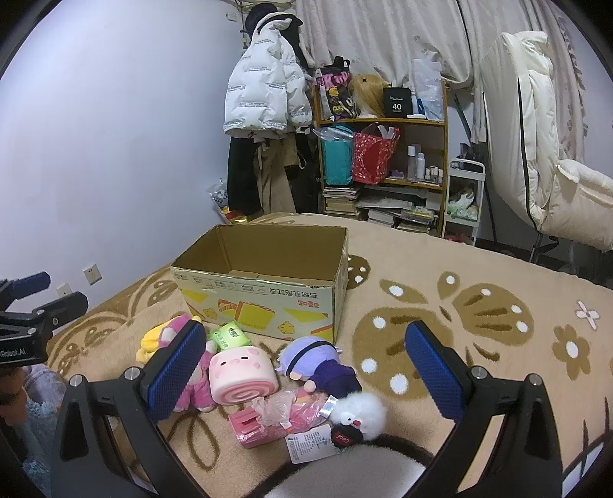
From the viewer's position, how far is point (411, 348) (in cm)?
9.5

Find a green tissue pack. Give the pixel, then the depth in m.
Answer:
(228, 335), 0.297 m

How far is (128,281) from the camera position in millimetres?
1048

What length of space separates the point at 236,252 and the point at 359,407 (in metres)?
0.35

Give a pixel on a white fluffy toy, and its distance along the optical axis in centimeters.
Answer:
[360,414], 18.4 centimeters

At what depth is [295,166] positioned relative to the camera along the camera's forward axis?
52.13 inches

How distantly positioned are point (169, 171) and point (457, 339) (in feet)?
4.64

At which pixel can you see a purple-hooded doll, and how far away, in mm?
(322,364), 236 mm

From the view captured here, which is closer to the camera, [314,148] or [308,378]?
[308,378]

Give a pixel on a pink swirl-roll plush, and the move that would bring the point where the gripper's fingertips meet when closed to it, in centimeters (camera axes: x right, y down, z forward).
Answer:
[241, 374], offset (-6.9, 9.1, 9.4)

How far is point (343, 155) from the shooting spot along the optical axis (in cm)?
112.4

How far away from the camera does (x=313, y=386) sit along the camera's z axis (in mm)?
214

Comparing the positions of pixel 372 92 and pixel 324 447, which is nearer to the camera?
pixel 324 447

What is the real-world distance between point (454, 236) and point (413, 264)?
921 mm

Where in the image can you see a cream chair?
(536, 153)

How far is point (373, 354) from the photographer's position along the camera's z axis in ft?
0.93

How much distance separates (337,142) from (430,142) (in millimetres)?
551

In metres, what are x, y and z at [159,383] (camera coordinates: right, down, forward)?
(-0.049, 0.043, 0.060)

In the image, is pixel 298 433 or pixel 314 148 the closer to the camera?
pixel 298 433

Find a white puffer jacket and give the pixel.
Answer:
(264, 92)

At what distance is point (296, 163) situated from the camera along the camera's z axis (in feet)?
4.30

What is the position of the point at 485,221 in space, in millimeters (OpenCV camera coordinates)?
(1081, -195, 1103)

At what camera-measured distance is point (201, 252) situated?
38.2cm
